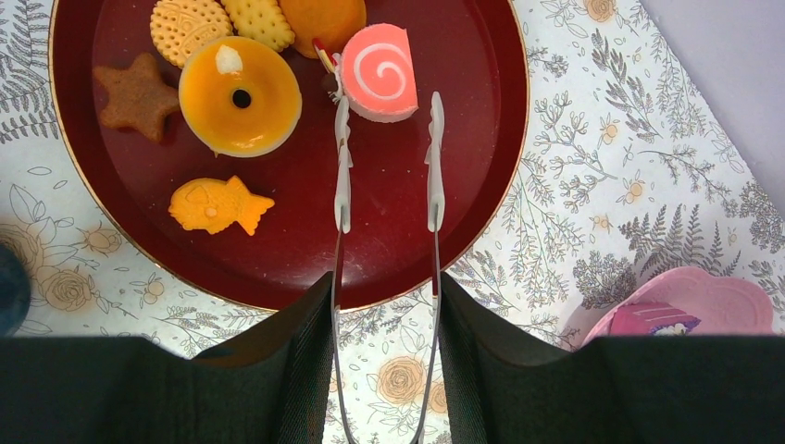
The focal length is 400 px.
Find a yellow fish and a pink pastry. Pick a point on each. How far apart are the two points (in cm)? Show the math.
Yellow fish: at (214, 203), depth ≈ 25.4 cm
Pink pastry: at (374, 62), depth ≈ 25.1 cm
Offset in the image plane ≈ 13.6 cm
Depth offset = 25.4 - 25.1 = 0.3 cm
Straight-line distance = sqrt(offset in the image plane^2 + depth offset^2) = sqrt(13.6^2 + 0.3^2) = 13.6 cm
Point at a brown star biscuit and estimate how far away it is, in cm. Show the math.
Position in the image: (143, 101)
Edge pixels: (108, 102), (177, 94)
Size in the image = sqrt((177 - 108)^2 + (102 - 94)^2) = 69 px
True size ≈ 4.0 cm
Distance = focal length * true size / size in the image = 400 * 4.0 / 69 = 23.2 cm
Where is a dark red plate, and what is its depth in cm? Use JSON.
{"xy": [257, 270], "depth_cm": 27.9}
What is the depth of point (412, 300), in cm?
31.1
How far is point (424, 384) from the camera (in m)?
0.320
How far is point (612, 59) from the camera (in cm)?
33.4
